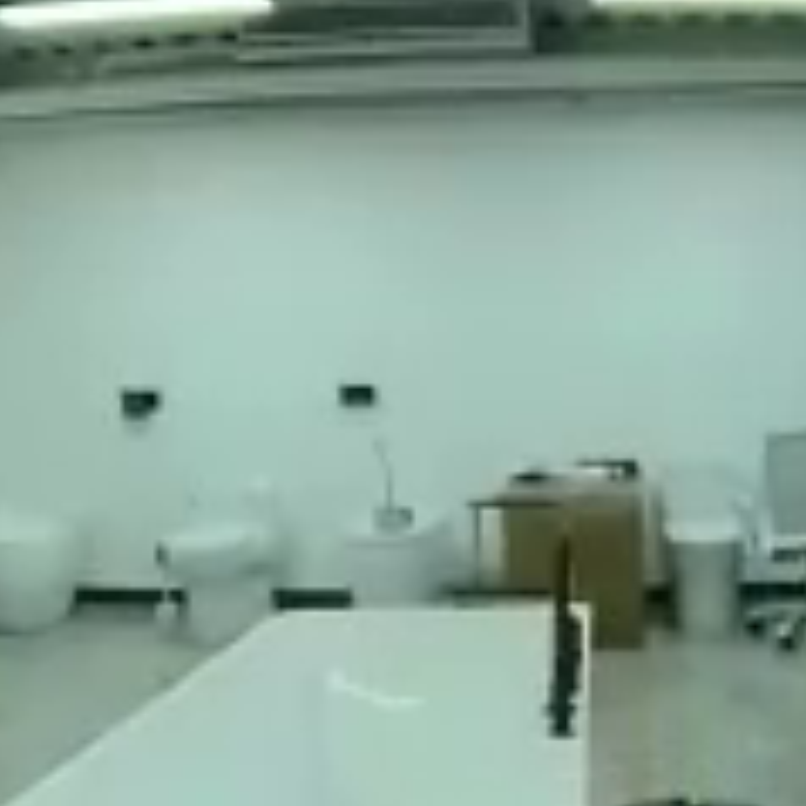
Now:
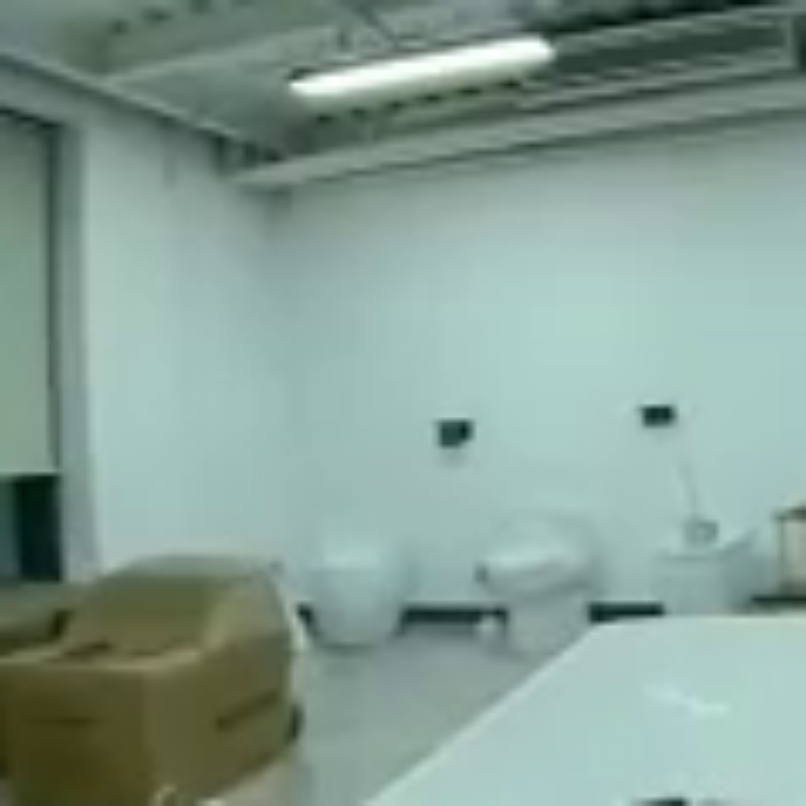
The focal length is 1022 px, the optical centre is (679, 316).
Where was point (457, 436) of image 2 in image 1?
[142, 406]
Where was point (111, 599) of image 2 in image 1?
out of view
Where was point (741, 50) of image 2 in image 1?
[472, 24]
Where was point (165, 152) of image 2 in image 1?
out of view
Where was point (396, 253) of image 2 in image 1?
[91, 206]
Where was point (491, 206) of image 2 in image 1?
[196, 164]
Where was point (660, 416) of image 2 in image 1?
[359, 396]
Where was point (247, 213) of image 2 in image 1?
out of view
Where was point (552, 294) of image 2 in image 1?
[254, 262]
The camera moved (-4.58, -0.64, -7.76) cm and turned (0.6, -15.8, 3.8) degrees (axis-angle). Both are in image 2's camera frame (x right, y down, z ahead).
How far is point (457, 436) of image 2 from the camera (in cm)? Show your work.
In image 1: (142, 406)
Lens distortion: too large to triangulate
Estimated depth ≈ 540.5 cm
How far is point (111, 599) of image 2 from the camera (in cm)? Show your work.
In image 1: out of view, so can't triangulate
Estimated depth ≈ 308.7 cm
